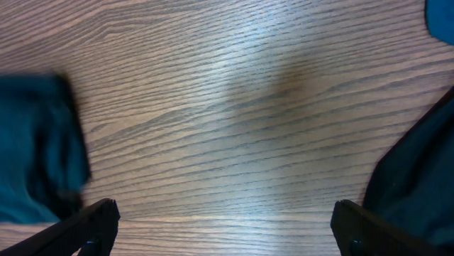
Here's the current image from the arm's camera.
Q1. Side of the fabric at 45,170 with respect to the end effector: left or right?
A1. left

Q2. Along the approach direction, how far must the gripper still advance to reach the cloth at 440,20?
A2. 10.3 cm

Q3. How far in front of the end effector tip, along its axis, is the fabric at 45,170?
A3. 14.8 cm

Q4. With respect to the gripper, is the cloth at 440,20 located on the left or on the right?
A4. right

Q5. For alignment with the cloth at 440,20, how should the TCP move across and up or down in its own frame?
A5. 14.8 cm to the right, 7.2 cm up

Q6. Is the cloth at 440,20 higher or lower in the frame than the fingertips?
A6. higher

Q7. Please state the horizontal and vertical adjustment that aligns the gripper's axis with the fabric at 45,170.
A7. 21.1 cm to the left, 8.5 cm down

